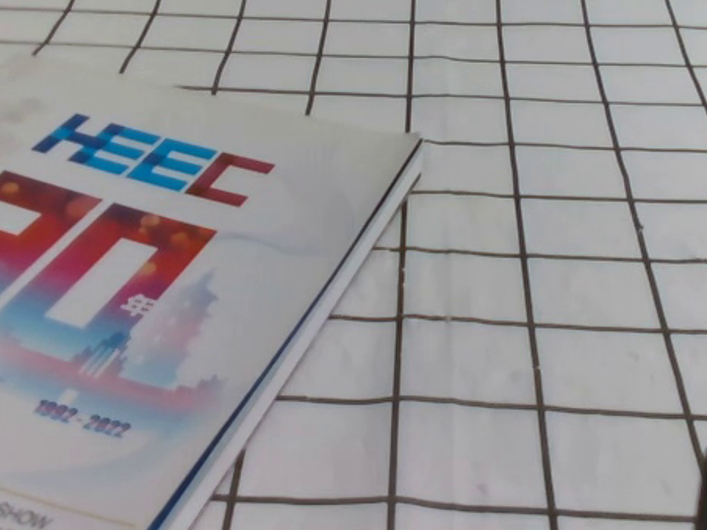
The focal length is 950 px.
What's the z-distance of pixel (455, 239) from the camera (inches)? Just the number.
14.8
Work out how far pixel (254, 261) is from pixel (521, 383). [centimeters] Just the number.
10.7
